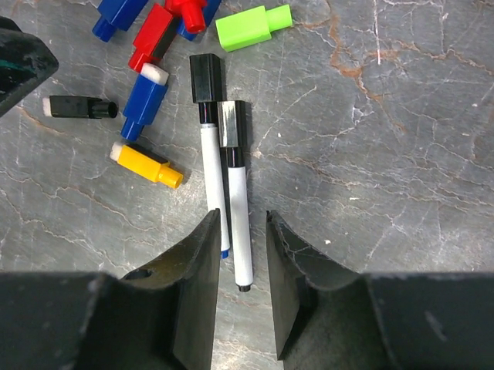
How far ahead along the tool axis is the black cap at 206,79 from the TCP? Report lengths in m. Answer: 0.051 meters
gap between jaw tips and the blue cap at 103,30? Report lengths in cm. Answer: 12.1 centimeters
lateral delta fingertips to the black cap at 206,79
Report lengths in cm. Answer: left 1.8 centimeters
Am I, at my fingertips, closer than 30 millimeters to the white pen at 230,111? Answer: no
